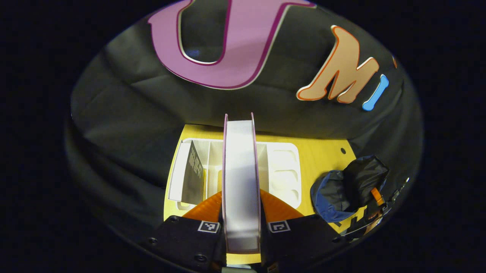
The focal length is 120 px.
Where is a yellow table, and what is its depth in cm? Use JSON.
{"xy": [323, 159], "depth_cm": 57.3}
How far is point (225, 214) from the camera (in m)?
0.09
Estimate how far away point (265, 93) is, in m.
0.33
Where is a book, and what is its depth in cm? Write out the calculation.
Position in the image: (241, 178)
Edges: (222, 184), (259, 183)
Span in pixels = √((259 - 222)² + (184 - 183)²) = 37 px
Actual span ≈ 3.5 cm
Distance = focal length · actual span / span in pixels = 120 · 3.5 / 37 = 11.4 cm
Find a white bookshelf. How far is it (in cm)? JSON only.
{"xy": [283, 172], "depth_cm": 33.2}
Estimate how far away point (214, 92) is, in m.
0.31
